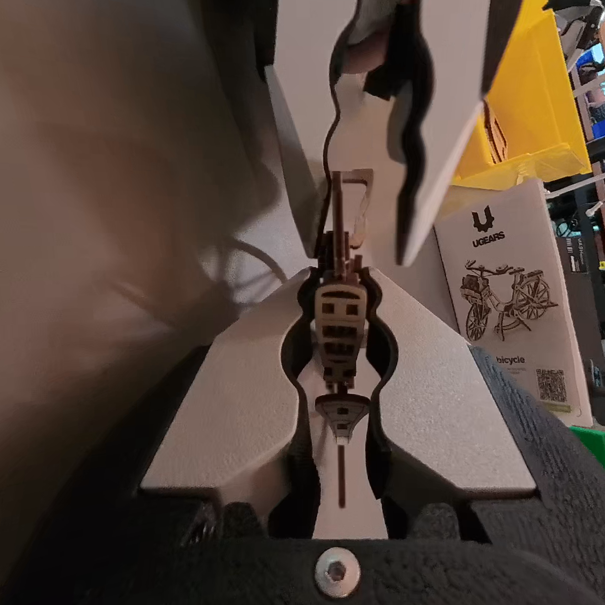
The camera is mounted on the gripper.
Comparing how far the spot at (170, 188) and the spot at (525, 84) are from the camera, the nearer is the spot at (170, 188).
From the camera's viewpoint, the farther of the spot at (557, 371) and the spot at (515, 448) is the spot at (557, 371).
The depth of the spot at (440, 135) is 0.133 m.
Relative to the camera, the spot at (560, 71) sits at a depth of 0.459 m.
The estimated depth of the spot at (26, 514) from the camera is 0.100 m.
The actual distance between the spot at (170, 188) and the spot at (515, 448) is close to 0.135 m.
